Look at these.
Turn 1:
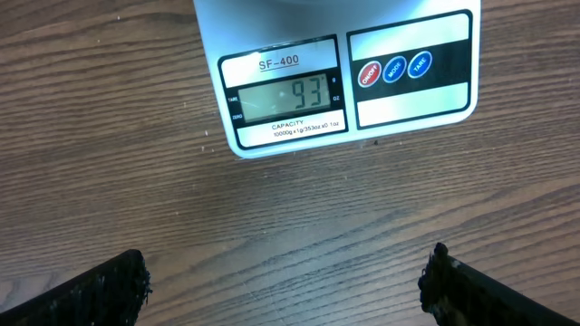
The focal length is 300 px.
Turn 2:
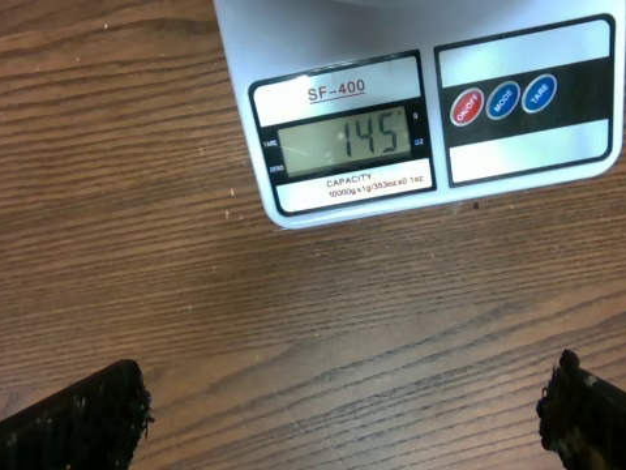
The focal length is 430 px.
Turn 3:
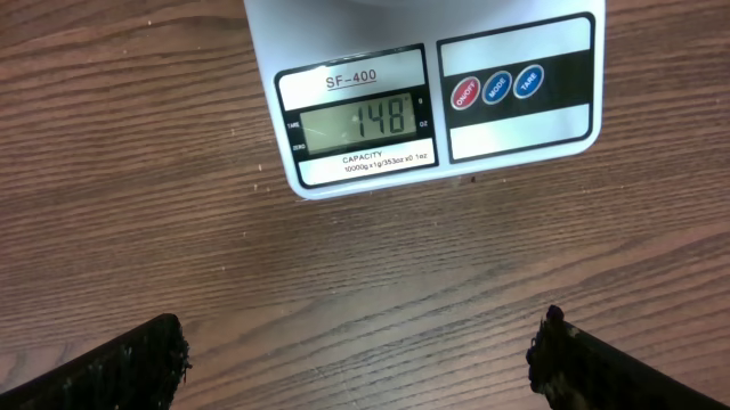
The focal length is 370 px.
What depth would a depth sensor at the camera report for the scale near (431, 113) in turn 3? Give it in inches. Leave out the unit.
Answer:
6.8
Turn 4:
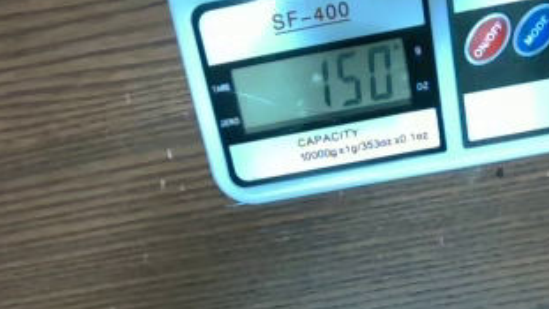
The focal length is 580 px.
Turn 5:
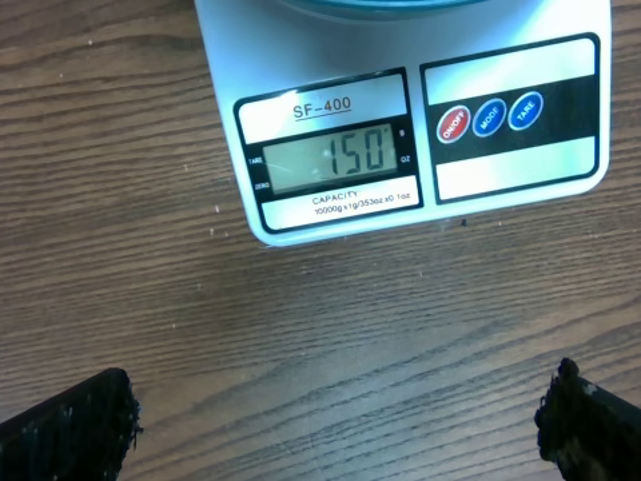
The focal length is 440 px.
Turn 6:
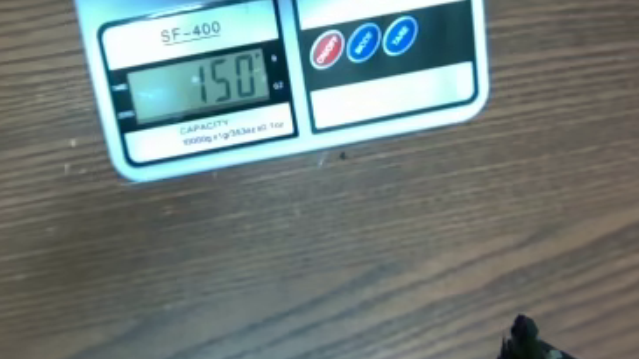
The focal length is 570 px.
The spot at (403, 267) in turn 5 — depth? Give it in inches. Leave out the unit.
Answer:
7.9
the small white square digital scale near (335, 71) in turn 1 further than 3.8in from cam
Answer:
yes
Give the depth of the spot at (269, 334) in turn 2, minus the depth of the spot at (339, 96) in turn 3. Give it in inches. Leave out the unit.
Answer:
1.8
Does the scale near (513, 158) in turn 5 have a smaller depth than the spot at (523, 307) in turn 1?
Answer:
no
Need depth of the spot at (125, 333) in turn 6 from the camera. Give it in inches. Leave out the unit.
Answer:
9.4
